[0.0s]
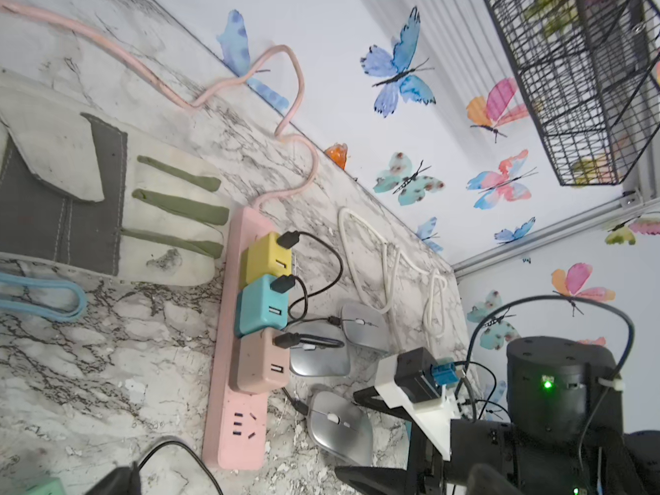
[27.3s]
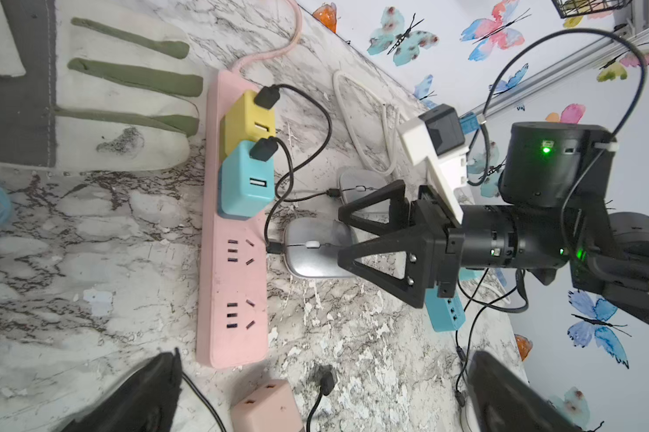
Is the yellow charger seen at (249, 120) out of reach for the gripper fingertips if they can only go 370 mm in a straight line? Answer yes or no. no
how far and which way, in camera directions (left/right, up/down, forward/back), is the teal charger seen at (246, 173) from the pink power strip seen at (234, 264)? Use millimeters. right: 14 mm, then up: 60 mm, then back: 22 mm
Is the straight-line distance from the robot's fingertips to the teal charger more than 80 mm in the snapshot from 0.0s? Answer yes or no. yes
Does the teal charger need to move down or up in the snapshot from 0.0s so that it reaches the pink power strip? down
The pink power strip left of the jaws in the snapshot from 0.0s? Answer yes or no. yes
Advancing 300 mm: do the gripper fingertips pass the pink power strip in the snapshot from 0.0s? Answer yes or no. yes
